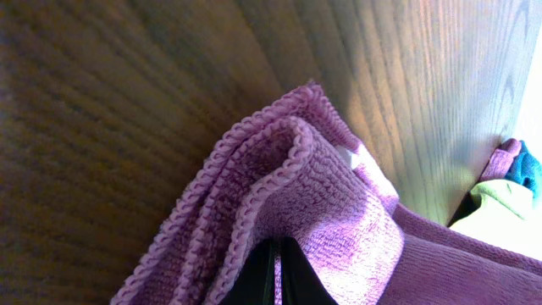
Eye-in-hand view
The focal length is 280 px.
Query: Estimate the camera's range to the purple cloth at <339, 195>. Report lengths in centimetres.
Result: 9.3
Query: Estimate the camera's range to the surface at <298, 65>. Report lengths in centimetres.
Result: 8.5
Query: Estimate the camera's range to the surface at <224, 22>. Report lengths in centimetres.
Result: 6.4
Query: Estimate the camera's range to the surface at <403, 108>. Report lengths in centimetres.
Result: 14.6
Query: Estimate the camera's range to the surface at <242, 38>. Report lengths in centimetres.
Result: 6.9
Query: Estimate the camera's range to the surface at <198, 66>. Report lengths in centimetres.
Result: 6.3
